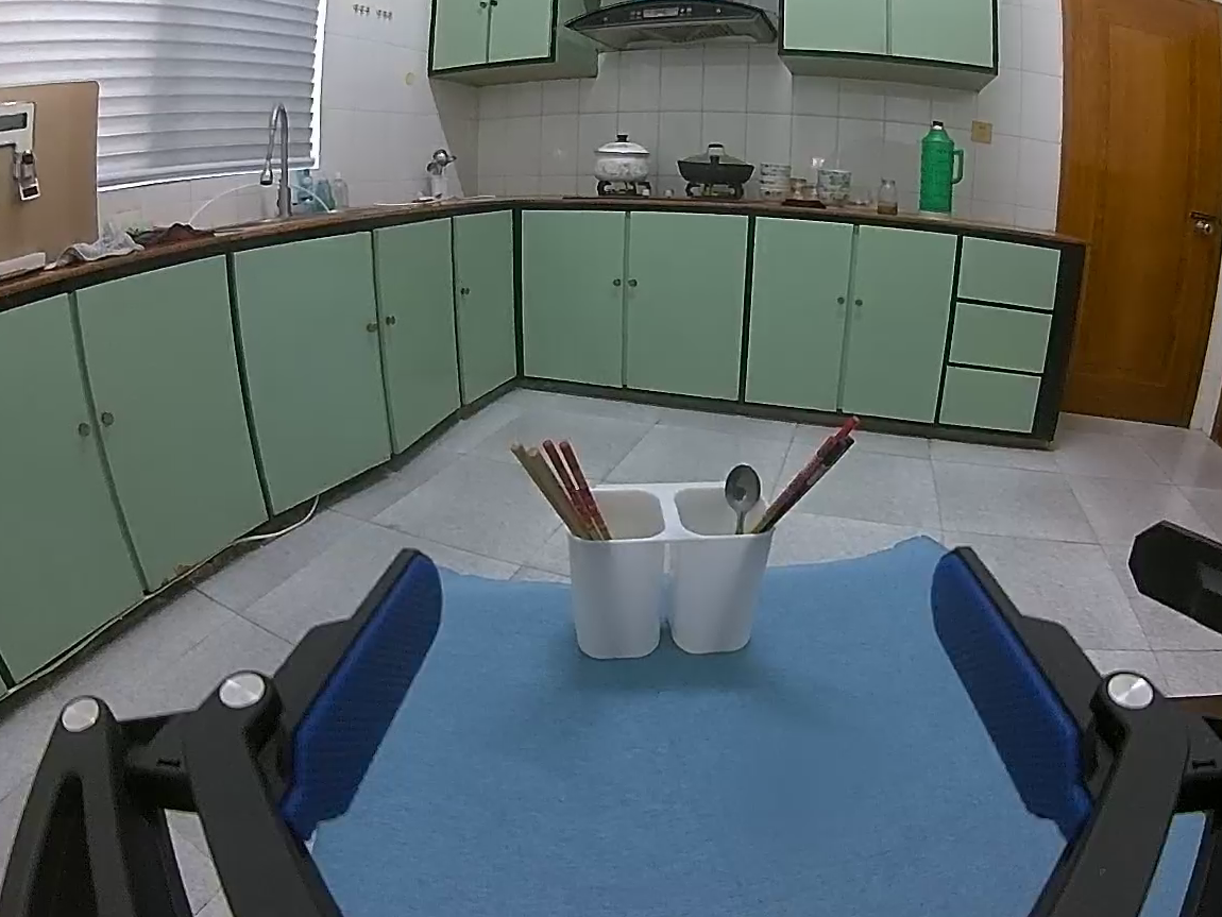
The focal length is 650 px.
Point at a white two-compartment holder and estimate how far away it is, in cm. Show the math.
Location: (674, 562)
Endpoints: (571, 573), (766, 564)
Size in the image = √((766 − 571)² + (573 − 564)²) = 195 px
True size ≈ 14.1 cm
Depth = focal length × true size / size in the image = 650 × 14.1 / 195 = 47.0 cm
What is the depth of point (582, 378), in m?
2.61
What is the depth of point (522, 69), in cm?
252.7
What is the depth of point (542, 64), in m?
2.47
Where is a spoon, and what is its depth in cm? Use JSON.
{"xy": [739, 486], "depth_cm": 49.8}
